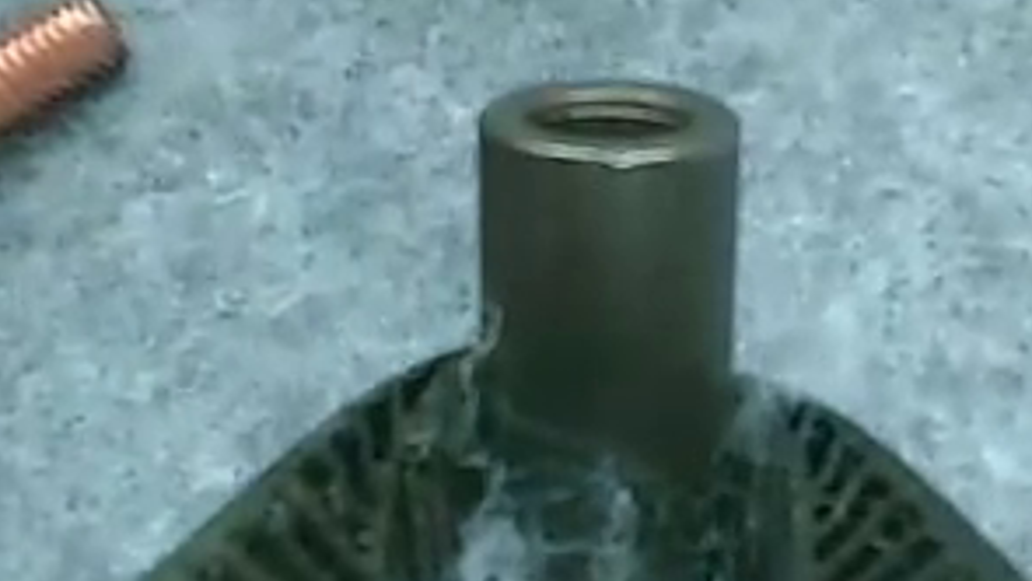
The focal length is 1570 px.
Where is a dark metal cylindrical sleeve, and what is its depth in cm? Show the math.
Location: (610, 180)
Endpoints: (484, 350), (732, 350)
Span in pixels = 732 - 484 = 248 px
Real span: about 1.8 cm
Depth = focal length * real span / span in pixels = 1570 * 1.8 / 248 = 11.4 cm
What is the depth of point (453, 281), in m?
0.16
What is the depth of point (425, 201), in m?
0.16
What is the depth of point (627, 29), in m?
0.16
